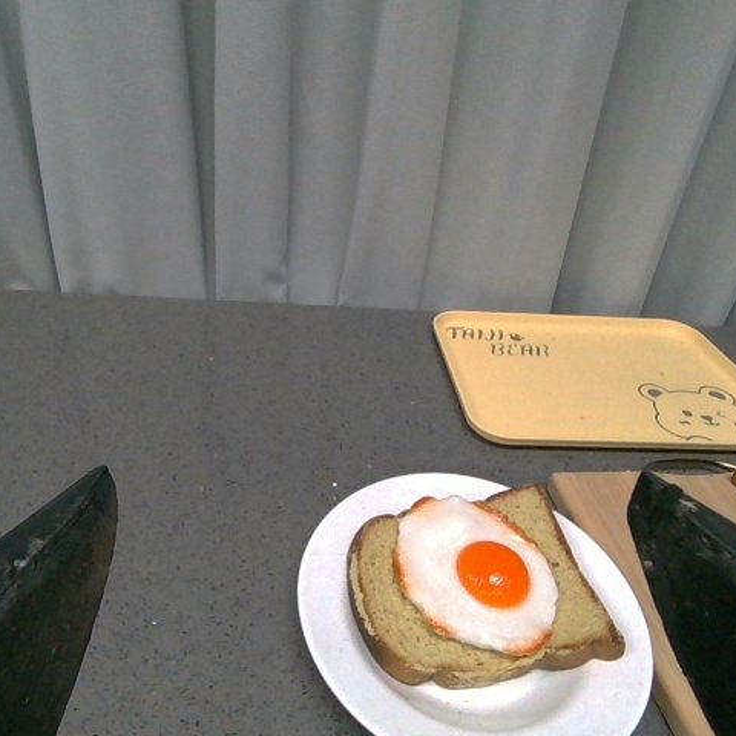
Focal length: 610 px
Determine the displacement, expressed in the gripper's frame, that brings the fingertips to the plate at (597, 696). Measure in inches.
5.5 to the right / 9.4 down / 4.5 forward
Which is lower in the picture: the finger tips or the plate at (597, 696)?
the plate at (597, 696)
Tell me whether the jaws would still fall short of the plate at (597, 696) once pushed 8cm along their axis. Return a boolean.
true
